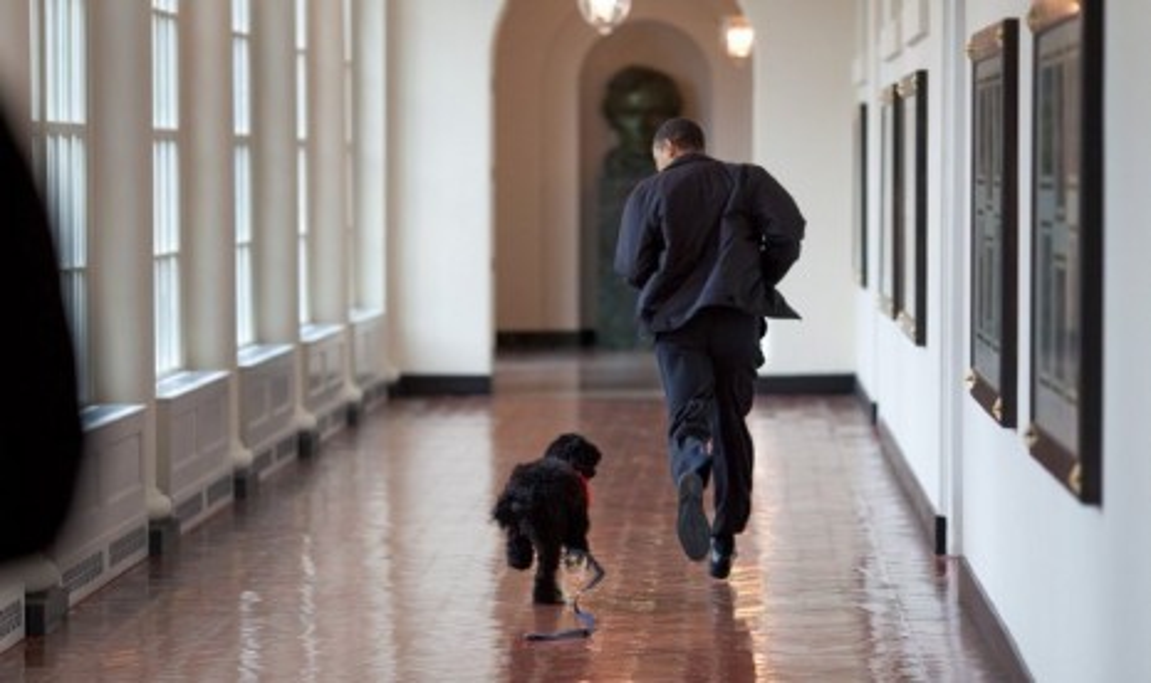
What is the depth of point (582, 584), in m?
15.40
